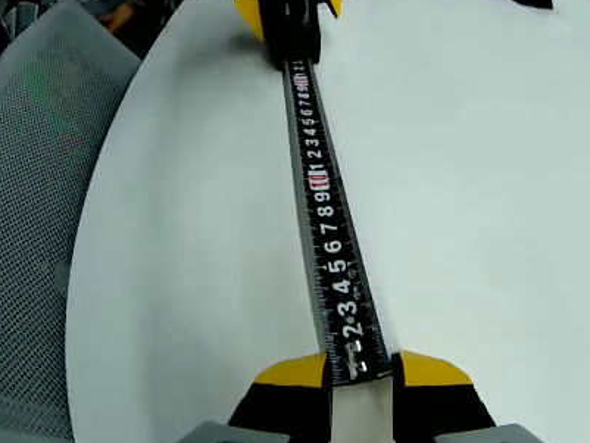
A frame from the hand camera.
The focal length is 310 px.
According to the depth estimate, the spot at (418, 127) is 18 centimeters from the camera.
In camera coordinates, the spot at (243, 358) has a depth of 14 centimeters.
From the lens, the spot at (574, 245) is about 12 centimeters away.
